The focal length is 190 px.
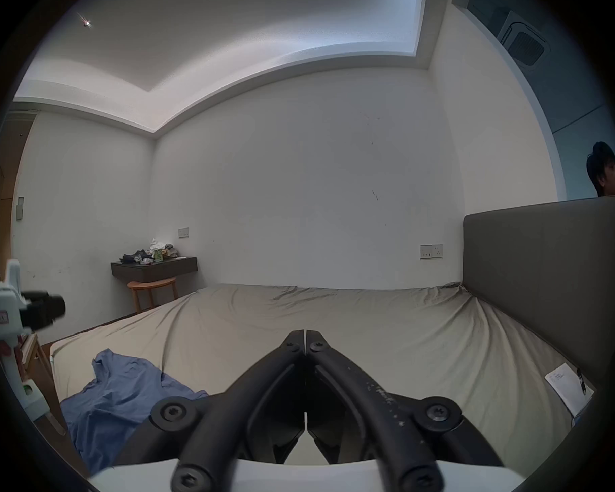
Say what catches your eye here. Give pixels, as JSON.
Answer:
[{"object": "person", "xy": [606, 177]}, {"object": "shirt", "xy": [124, 391]}, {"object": "grey headboard", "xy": [544, 287]}, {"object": "white paper", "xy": [568, 389]}]

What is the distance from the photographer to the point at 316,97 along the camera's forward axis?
4.195 ft

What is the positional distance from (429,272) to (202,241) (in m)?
1.927

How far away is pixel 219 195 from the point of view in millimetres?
1558

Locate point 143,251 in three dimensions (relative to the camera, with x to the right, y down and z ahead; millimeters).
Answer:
(-1696, 48, 1504)

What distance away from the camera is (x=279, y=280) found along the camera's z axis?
4.778 feet

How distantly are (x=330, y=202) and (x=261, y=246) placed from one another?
0.634 metres

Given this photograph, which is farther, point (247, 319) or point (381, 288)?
point (381, 288)

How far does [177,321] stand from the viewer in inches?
31.14

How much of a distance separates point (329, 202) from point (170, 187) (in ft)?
5.927

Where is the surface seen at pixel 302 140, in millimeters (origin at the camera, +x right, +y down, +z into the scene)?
(-40, -815, 1336)

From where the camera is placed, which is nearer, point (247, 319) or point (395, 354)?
point (395, 354)

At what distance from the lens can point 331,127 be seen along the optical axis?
1.273 meters

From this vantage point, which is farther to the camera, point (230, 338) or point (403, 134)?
point (403, 134)

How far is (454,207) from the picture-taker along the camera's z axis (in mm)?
1076

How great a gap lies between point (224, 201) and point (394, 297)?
4.983 ft

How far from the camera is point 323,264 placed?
53.44 inches

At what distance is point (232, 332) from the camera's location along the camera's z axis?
740mm
